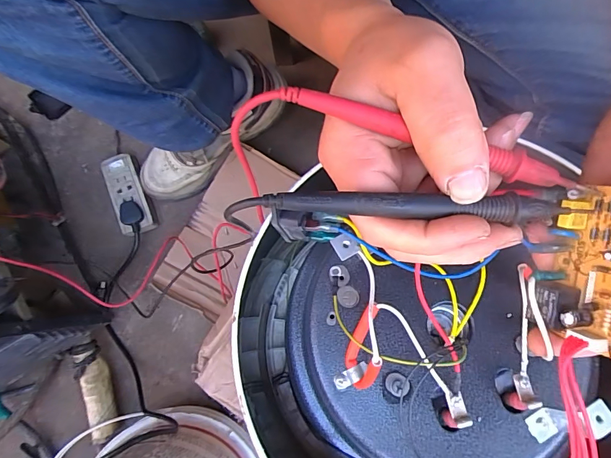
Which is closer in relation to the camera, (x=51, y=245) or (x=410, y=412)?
(x=410, y=412)

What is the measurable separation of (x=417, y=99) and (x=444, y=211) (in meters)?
0.046

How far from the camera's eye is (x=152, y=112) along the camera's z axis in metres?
0.387

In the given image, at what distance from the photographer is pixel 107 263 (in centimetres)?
64.9

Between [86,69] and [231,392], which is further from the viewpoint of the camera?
[231,392]

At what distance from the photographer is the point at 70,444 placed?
2.021 feet

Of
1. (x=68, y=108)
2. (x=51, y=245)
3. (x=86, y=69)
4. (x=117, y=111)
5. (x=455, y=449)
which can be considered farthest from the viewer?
(x=68, y=108)

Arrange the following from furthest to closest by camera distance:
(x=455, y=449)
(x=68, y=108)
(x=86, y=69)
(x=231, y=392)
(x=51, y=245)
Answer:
(x=68, y=108) > (x=51, y=245) > (x=231, y=392) > (x=86, y=69) > (x=455, y=449)

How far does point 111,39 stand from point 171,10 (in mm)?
51

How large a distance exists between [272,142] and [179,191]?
0.174 metres

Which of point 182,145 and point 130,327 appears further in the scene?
point 130,327

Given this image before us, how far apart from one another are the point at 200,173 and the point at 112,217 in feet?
0.551

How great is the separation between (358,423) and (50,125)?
0.717 meters

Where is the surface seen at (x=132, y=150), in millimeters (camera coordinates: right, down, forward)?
(-291, -134, 679)

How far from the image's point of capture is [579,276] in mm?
186

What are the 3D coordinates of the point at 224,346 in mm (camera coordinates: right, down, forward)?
(-91, 132, 448)

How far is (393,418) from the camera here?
24.2 centimetres

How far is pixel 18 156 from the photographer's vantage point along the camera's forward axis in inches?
25.84

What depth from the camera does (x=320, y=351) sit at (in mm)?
258

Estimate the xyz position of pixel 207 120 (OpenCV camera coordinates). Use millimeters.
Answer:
(-113, -125, 459)

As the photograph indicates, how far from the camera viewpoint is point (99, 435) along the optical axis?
601mm

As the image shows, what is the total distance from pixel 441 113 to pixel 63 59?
0.276 m

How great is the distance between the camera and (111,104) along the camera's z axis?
0.352 m
